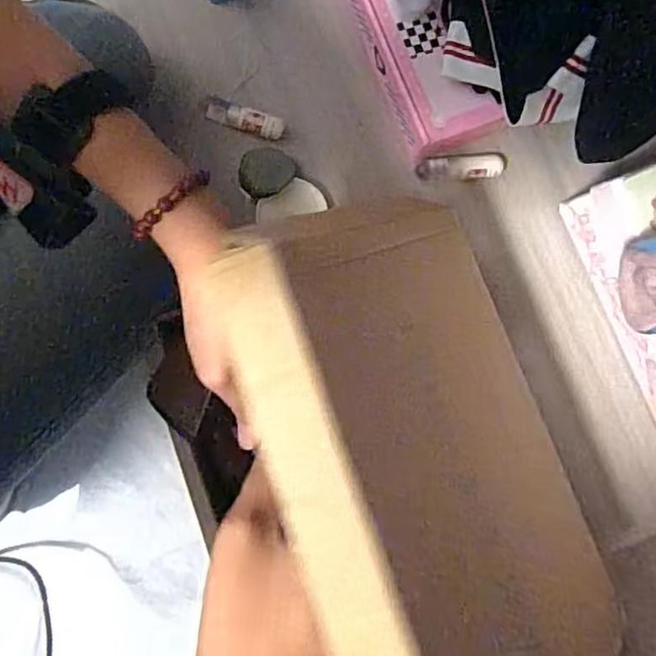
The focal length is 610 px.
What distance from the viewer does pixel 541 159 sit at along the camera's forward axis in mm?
540

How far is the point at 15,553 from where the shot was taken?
64.7cm

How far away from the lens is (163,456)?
0.65m

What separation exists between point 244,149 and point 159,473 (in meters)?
0.34

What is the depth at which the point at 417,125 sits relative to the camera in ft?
1.62

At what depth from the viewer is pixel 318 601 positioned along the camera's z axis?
276 millimetres

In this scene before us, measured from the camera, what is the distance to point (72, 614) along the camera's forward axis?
64.5 cm

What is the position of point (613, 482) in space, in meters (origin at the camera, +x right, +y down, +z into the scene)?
(0.248, 0.121, 0.594)

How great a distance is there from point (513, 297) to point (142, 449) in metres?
0.40

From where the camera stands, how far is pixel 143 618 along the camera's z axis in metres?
0.65

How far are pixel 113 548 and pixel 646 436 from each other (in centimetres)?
51.6

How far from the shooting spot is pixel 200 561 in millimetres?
658

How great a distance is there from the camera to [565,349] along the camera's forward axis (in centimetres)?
59.3

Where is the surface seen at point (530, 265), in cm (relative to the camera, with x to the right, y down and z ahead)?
(18.8, -6.9, 58.6)

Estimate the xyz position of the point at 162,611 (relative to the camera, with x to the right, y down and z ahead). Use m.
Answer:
(-0.164, 0.257, 0.655)
